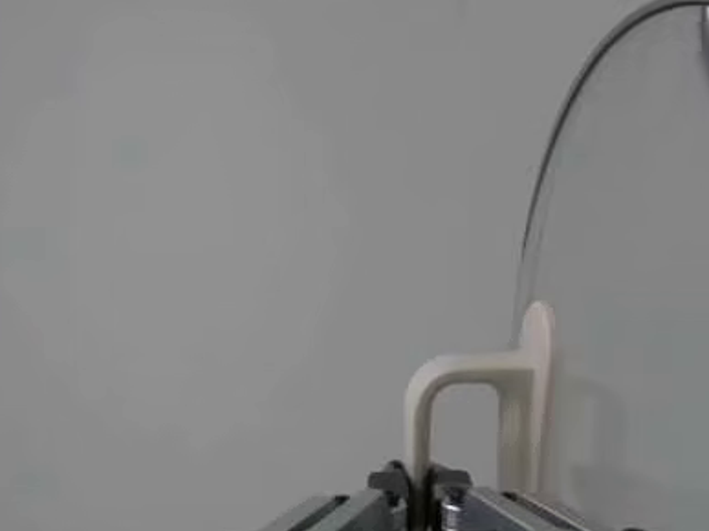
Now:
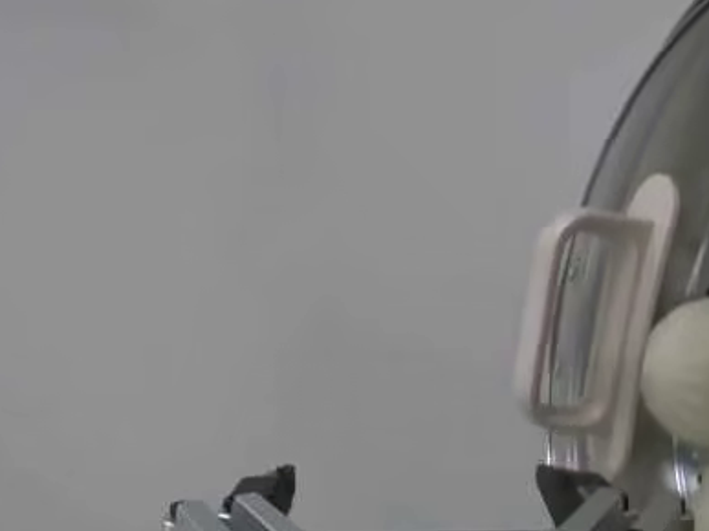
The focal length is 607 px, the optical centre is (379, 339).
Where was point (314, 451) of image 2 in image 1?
[372, 131]
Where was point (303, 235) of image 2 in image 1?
out of view
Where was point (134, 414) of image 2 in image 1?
[163, 99]
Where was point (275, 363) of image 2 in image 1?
[322, 22]
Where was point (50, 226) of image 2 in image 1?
out of view
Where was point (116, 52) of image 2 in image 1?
out of view
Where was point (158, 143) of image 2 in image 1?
out of view
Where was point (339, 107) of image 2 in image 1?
out of view
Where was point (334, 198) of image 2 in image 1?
out of view
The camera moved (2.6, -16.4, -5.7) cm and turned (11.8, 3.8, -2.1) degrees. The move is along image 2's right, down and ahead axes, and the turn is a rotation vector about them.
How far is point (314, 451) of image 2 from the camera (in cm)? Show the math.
Same point in image 1: (372, 131)
Lens distortion: small
Corrected for the turn = (372, 131) rotated by (-11.8, -3.8, 2.1) degrees = (338, 262)
Parallax in y = 262 - 451 = -189 px
Pixels from centre = 262 - 339 = -77 px
Depth = (focal length · move down - pixels from centre · move ahead) / parallax = (607 · (-16.4) - (-77) · (-5.7)) / (-189) = (-9954.8 - 438.9) / (-189) = -10393.7 / (-189) = 55.0 cm
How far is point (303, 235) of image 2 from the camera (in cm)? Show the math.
Same point in image 1: out of view, so can't triangulate
Depth by eye ≈ 53.6 cm
